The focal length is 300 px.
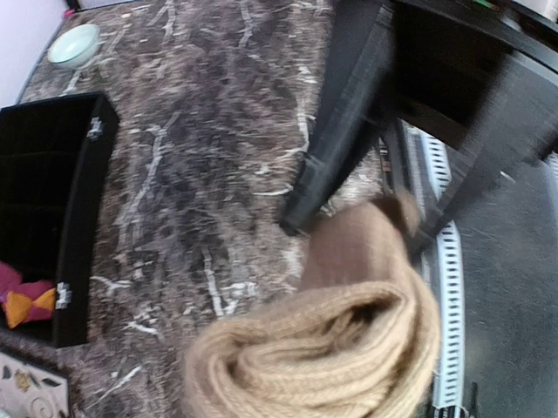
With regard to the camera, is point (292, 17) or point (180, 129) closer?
point (180, 129)

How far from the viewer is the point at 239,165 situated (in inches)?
16.37

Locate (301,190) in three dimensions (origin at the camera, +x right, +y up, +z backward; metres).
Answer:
(0.008, 0.006, -0.086)

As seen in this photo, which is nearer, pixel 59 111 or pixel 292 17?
pixel 59 111

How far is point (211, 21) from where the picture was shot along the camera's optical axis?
0.517 meters

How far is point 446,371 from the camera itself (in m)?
0.331

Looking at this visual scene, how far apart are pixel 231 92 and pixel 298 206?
0.421 meters

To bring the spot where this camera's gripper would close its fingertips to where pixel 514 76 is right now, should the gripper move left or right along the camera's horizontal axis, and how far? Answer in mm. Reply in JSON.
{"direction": "right", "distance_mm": 60}

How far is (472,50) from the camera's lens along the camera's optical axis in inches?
2.67

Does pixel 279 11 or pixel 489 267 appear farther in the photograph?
pixel 279 11

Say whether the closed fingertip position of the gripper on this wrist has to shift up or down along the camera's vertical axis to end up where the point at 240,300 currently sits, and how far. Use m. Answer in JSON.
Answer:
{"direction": "down", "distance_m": 0.059}

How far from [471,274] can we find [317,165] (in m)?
0.424

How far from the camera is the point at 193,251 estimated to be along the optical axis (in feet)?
1.234

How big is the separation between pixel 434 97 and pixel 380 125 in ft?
0.084

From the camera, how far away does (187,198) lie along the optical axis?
15.64 inches

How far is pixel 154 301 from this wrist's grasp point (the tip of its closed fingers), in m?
0.309

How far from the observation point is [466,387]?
322mm

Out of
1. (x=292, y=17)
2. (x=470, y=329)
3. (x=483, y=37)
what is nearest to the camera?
(x=483, y=37)

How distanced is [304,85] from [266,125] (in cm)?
10.6

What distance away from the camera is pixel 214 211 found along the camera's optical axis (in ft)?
1.293

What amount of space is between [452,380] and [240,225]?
1.250 ft

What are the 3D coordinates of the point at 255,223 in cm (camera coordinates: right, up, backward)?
(-2.1, -1.7, -39.1)

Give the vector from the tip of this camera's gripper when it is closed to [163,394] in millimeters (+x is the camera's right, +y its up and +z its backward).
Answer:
(-141, -181, -223)

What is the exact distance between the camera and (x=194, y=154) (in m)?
0.419

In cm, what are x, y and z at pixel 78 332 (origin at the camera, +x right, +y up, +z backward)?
(-24.9, -15.8, -30.9)

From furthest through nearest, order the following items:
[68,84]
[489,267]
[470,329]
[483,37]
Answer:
[68,84] > [489,267] > [470,329] > [483,37]

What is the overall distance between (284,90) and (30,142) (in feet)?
1.413
